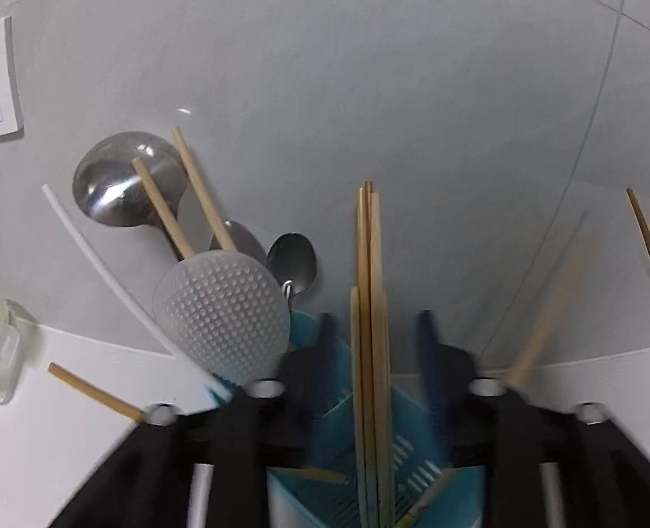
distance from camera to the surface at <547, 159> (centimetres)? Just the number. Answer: 17.3
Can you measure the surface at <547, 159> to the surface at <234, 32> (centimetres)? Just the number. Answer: 19.0
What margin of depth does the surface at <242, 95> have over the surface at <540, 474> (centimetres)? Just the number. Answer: 11.4
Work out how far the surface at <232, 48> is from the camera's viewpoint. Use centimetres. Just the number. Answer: 14.7
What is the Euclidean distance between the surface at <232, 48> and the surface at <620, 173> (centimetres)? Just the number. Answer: 25.5
